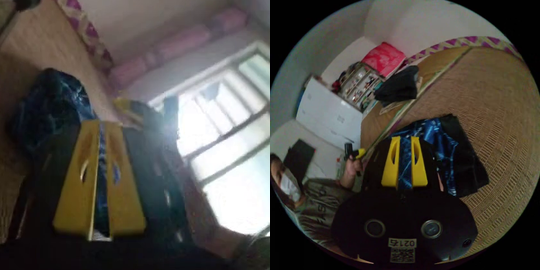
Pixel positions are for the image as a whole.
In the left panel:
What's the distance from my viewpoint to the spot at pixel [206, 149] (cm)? 222
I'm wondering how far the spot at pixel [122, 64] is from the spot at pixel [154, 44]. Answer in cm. 61
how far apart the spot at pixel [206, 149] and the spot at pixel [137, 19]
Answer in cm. 197
